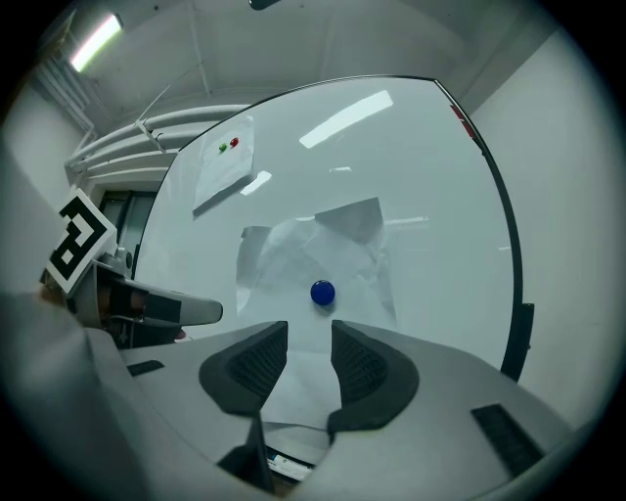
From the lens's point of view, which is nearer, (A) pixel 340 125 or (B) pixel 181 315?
(B) pixel 181 315

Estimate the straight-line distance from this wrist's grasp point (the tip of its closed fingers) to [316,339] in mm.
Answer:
80

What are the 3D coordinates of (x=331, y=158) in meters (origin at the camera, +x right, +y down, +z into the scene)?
(0.030, -0.149, 0.223)

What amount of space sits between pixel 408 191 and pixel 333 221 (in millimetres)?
112

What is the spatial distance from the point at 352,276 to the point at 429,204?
5.51 inches

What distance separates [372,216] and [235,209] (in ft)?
0.799

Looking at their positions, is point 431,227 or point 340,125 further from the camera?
point 340,125

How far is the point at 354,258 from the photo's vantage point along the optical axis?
17.2 centimetres

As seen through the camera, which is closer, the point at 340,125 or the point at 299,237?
the point at 299,237

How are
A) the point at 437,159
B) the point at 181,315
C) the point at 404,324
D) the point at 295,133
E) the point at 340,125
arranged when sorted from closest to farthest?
the point at 181,315
the point at 404,324
the point at 437,159
the point at 340,125
the point at 295,133

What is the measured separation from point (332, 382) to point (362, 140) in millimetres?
358

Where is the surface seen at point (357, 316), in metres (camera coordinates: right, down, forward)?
(0.051, 0.078, 0.156)

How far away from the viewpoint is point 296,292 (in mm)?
185

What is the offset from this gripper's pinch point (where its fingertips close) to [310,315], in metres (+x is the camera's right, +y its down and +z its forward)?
(0.004, 0.030, 0.065)

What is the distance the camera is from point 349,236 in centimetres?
17.8

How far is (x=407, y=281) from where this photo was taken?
0.149m

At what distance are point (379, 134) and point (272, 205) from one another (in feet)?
0.733

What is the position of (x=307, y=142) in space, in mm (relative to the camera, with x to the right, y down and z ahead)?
(-10, -202, 249)

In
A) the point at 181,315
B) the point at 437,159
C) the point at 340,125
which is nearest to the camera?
the point at 181,315

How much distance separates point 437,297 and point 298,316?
0.167 m

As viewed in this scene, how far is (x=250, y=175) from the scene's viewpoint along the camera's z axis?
10.81 inches

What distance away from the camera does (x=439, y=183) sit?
0.525 feet

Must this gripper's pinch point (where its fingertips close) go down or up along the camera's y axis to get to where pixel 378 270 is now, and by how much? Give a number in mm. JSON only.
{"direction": "up", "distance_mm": 27}

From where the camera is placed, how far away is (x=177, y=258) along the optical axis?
0.299m

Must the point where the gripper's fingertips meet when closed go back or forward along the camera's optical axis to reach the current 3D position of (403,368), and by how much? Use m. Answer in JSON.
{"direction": "back", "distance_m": 0.067}

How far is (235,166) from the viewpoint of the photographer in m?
0.294

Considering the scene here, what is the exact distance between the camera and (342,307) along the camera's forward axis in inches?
6.42
